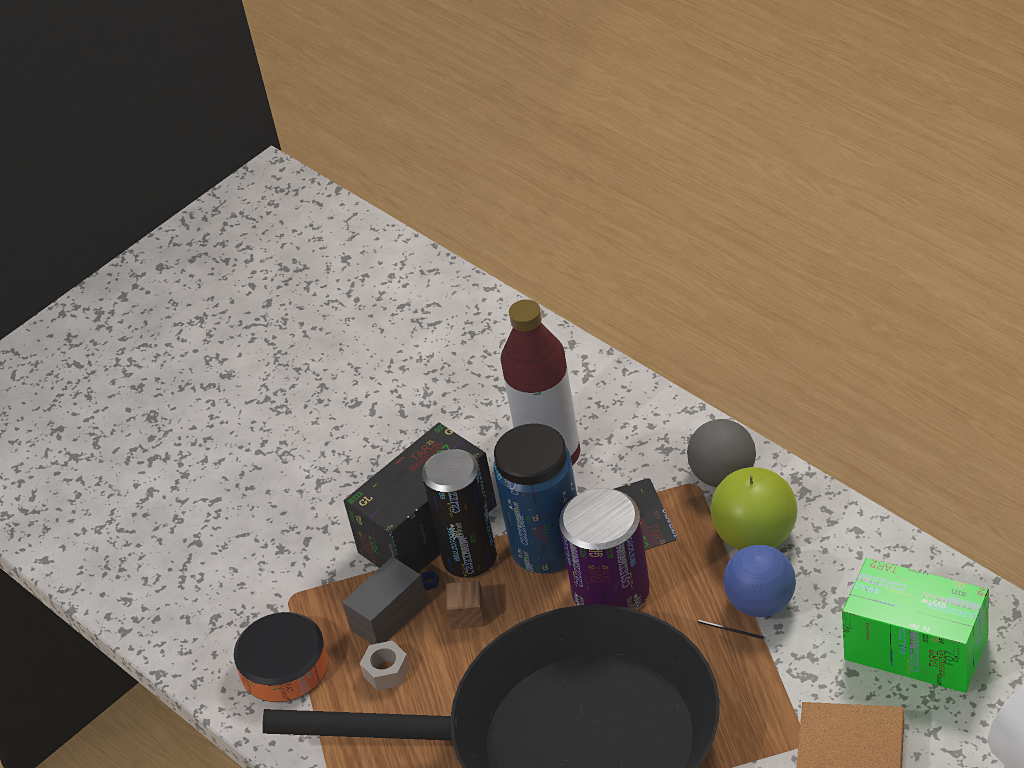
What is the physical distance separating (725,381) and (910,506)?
339 millimetres

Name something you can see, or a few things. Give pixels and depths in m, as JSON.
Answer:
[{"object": "ball", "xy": [759, 580], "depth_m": 2.164}]

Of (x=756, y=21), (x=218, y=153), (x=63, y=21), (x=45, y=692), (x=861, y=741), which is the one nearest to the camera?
(x=861, y=741)

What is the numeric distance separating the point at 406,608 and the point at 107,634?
0.297 metres

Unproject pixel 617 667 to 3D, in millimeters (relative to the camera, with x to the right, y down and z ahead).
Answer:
(97, 260, 2186)

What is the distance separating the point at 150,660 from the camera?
89.37 inches

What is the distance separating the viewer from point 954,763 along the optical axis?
207.1 cm

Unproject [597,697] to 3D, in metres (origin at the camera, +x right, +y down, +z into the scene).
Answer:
(0.078, 0.285, 2.165)

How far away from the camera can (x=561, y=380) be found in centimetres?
228.9

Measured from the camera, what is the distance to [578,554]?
2168 mm

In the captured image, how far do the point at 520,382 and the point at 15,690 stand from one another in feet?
3.098

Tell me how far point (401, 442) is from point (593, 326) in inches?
39.76

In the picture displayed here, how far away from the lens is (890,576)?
2132 millimetres

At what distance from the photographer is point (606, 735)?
2.135 metres

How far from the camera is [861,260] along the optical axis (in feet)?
11.220

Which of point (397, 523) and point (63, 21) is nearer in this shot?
point (397, 523)

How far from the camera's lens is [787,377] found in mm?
3279

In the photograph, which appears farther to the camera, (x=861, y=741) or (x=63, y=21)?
(x=63, y=21)
